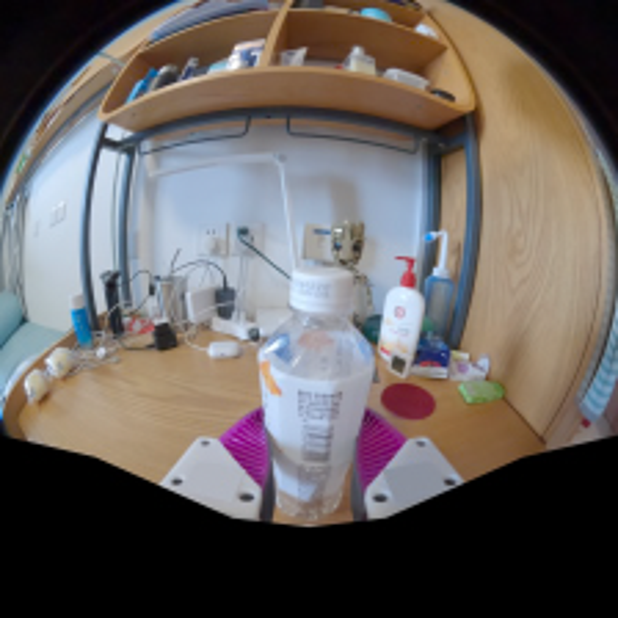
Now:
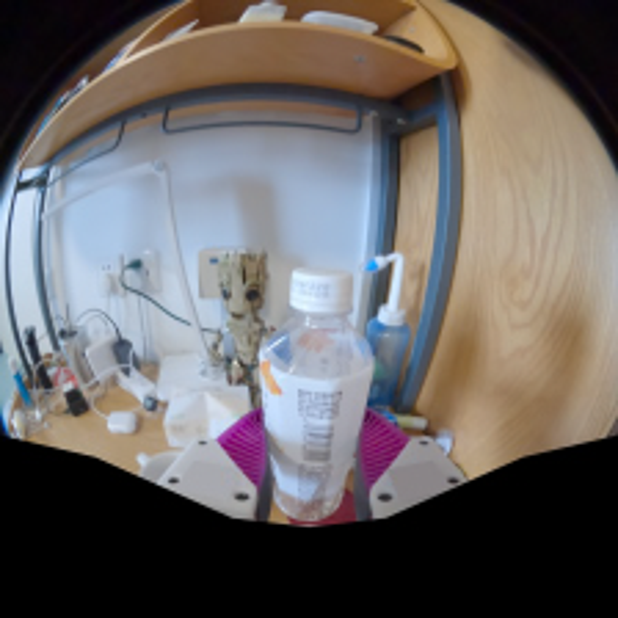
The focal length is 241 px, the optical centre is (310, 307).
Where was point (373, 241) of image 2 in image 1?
[424, 228]
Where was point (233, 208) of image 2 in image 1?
[326, 197]
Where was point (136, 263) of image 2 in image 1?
[243, 230]
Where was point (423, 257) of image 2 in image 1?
[459, 238]
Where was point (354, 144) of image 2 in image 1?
[410, 160]
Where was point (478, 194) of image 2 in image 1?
[490, 193]
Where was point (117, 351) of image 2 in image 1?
[220, 296]
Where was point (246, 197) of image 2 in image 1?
[337, 191]
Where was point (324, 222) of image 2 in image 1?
[390, 214]
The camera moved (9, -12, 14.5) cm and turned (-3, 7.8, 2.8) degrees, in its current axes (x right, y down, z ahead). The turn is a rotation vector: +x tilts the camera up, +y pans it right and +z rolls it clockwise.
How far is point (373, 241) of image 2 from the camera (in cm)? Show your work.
In image 1: (424, 228)
Lens distortion: too large to triangulate
Estimated depth: about 43.6 cm
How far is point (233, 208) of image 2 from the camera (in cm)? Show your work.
In image 1: (326, 197)
Lens distortion: too large to triangulate
Estimated depth: about 38.9 cm
